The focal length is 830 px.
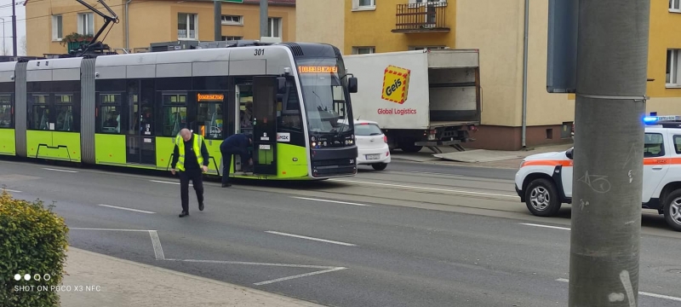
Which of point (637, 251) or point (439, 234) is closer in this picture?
point (637, 251)

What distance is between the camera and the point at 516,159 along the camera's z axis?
2836 cm

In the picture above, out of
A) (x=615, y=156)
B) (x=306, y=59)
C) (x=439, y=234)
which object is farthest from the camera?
(x=306, y=59)

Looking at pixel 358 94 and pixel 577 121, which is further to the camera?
pixel 358 94

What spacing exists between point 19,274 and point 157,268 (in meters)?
3.98

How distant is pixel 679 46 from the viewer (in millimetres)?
35094

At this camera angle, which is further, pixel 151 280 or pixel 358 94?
pixel 358 94

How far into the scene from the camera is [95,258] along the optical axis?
990cm

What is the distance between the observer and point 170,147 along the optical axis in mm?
20844

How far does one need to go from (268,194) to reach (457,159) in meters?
11.5

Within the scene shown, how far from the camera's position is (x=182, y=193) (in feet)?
47.1

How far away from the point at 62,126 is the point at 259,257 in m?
15.6

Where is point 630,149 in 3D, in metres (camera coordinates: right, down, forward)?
(1.13, -0.01, 3.23)

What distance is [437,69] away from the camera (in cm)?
2939

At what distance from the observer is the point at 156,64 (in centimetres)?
2109

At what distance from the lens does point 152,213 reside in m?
14.8

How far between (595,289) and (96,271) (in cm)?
684

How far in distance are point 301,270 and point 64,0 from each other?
48890 mm

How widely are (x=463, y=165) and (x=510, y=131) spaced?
5.22 m

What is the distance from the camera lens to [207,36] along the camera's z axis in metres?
50.8

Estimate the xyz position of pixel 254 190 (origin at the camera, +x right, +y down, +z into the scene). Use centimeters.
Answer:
(-193, 83, 1844)

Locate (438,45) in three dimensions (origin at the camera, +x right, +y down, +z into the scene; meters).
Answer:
(4.04, -4.42, 33.91)

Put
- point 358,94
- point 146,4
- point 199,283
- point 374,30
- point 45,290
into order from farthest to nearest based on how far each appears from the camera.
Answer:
1. point 146,4
2. point 374,30
3. point 358,94
4. point 199,283
5. point 45,290
